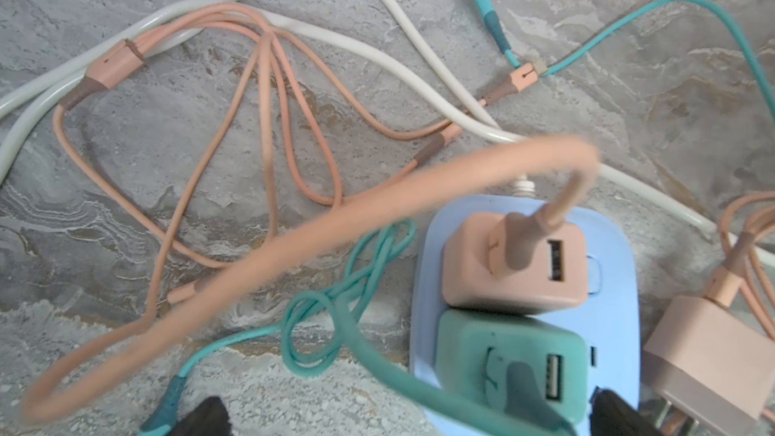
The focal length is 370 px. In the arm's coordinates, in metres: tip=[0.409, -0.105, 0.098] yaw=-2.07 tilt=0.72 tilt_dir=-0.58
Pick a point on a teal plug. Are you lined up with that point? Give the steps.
Teal plug: at (511, 365)
Going straight down, the gripper lands at: (392, 361)
Offset right in the picture ≈ 0.031 m
Offset up in the picture ≈ 0.009 m
Picture right, in the arm's axes = (cos(yaw), sin(yaw)) = (cos(-2.07), sin(-2.07)) = (-0.479, -0.878)
Picture up, in the arm's axes = (-sin(yaw), cos(yaw)) = (0.878, -0.479)
Move = offset right × picture right + offset up × picture up = 0.031 × (-0.479, -0.878) + 0.009 × (0.878, -0.479) = (-0.007, -0.032) m
New position = tip + move = (0.409, -0.105) + (-0.007, -0.032) = (0.402, -0.137) m
Length of the move = √((-0.007)² + (-0.032)²) = 0.033 m
Lined up (within 0.02 m)? 0.033 ≥ 0.02, so no
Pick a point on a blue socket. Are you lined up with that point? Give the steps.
Blue socket: at (617, 274)
Going straight down, the gripper lands at: (392, 361)
Offset right in the picture ≈ 0.099 m
Offset up in the picture ≈ 0.036 m
Picture right, in the arm's axes = (cos(yaw), sin(yaw)) = (cos(-2.07), sin(-2.07)) = (-0.479, -0.878)
Picture up, in the arm's axes = (-sin(yaw), cos(yaw)) = (0.878, -0.479)
Move = offset right × picture right + offset up × picture up = 0.099 × (-0.479, -0.878) + 0.036 × (0.878, -0.479) = (-0.016, -0.104) m
New position = tip + move = (0.409, -0.105) + (-0.016, -0.104) = (0.393, -0.209) m
Length of the move = √((-0.016)² + (-0.104)²) = 0.105 m
Lined up (within 0.02 m)? 0.105 ≥ 0.02, so no
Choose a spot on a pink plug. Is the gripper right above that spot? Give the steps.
Pink plug: at (514, 263)
Going straight down, the gripper lands at: (392, 361)
Offset right in the picture ≈ 0.030 m
Offset up in the picture ≈ 0.036 m
Picture right, in the arm's axes = (cos(yaw), sin(yaw)) = (cos(-2.07), sin(-2.07)) = (-0.479, -0.878)
Picture up, in the arm's axes = (-sin(yaw), cos(yaw)) = (0.878, -0.479)
Move = offset right × picture right + offset up × picture up = 0.030 × (-0.479, -0.878) + 0.036 × (0.878, -0.479) = (0.017, -0.044) m
New position = tip + move = (0.409, -0.105) + (0.017, -0.044) = (0.426, -0.149) m
Length of the move = √(0.017² + (-0.044)²) = 0.047 m
Lined up (within 0.02 m)? 0.047 ≥ 0.02, so no
